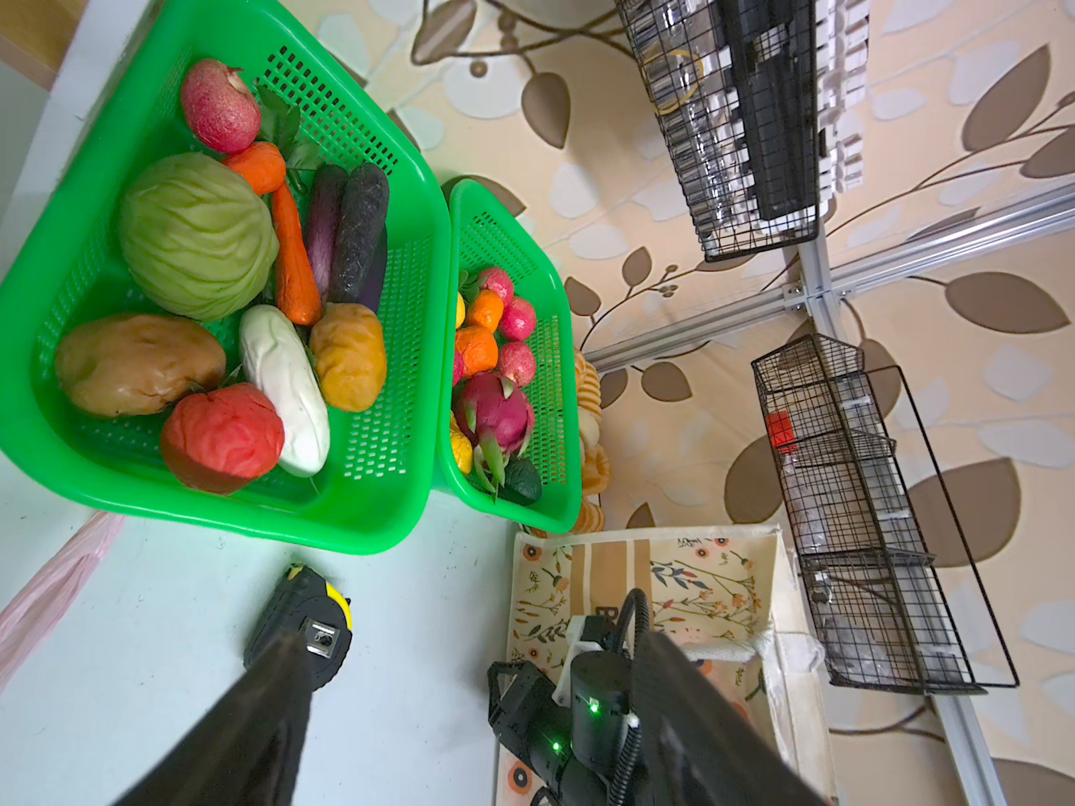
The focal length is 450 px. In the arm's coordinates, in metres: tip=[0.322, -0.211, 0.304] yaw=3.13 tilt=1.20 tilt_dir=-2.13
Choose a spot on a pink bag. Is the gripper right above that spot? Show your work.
Pink bag: at (26, 622)
Going straight down, the gripper lands at: (54, 651)
Gap right in the picture ≈ -0.017 m
Gap up in the picture ≈ 0.013 m
Picture right, in the arm's axes = (cos(yaw), sin(yaw)) = (cos(3.13), sin(3.13)) = (-1.000, 0.012)
Picture up, in the arm's axes = (-sin(yaw), cos(yaw)) = (-0.012, -1.000)
Move = gap right * picture right + gap up * picture up = -0.017 * (-1.000, 0.012) + 0.013 * (-0.012, -1.000) = (0.017, -0.013) m
Target = tip + move = (0.322, -0.211) + (0.017, -0.013) = (0.339, -0.224) m
Length of the move = sqrt(0.017^2 + (-0.013)^2) = 0.021 m
Lined up (within 0.02 m)? 0.021 >= 0.02, so no
